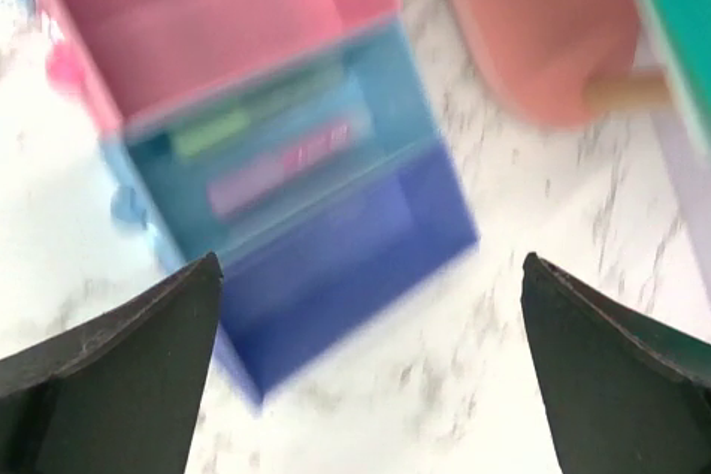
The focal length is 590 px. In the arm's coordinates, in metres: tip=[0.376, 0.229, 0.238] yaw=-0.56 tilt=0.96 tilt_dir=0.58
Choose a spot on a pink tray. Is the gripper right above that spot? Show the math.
Pink tray: pixel (223, 0)
Spot straight below the gripper: (176, 217)
Error right in the image ≈ 0.027 m
Error up in the image ≈ 0.128 m
Image right, in the arm's axes = (cos(yaw), sin(yaw)) = (cos(-0.56), sin(-0.56)) = (0.847, -0.531)
Image up, in the arm's axes = (-sin(yaw), cos(yaw)) = (0.531, 0.847)
Move = error right · image right + error up · image up = 0.027 · (0.847, -0.531) + 0.128 · (0.531, 0.847) = (0.091, 0.094) m
Goal = tip + move = (0.376, 0.229) + (0.091, 0.094) = (0.467, 0.323) m
Length of the move = √(0.091² + 0.094²) = 0.131 m
Lined up (within 0.02 m)? 0.131 ≥ 0.02, so no
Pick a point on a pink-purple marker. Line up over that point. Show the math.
Pink-purple marker: pixel (283, 166)
Spot straight below the gripper: (176, 217)
Error right in the image ≈ 0.060 m
Error up in the image ≈ 0.029 m
Image right, in the arm's axes = (cos(yaw), sin(yaw)) = (cos(-0.56), sin(-0.56)) = (0.847, -0.531)
Image up, in the arm's axes = (-sin(yaw), cos(yaw)) = (0.531, 0.847)
Move = error right · image right + error up · image up = 0.060 · (0.847, -0.531) + 0.029 · (0.531, 0.847) = (0.066, -0.007) m
Goal = tip + move = (0.376, 0.229) + (0.066, -0.007) = (0.442, 0.222) m
Length of the move = √(0.066² + (-0.007)²) = 0.066 m
Lined up before the move (within 0.02 m)? 0.066 ≥ 0.02, so no
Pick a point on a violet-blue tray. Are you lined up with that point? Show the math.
Violet-blue tray: pixel (351, 250)
Spot straight below the gripper: (176, 217)
Error right in the image ≈ 0.115 m
Error up in the image ≈ -0.027 m
Image right, in the arm's axes = (cos(yaw), sin(yaw)) = (cos(-0.56), sin(-0.56)) = (0.847, -0.531)
Image up, in the arm's axes = (-sin(yaw), cos(yaw)) = (0.531, 0.847)
Move = error right · image right + error up · image up = 0.115 · (0.847, -0.531) + (-0.027) · (0.531, 0.847) = (0.083, -0.084) m
Goal = tip + move = (0.376, 0.229) + (0.083, -0.084) = (0.459, 0.145) m
Length of the move = √(0.083² + (-0.084)²) = 0.118 m
Lined up (within 0.02 m)? 0.118 ≥ 0.02, so no
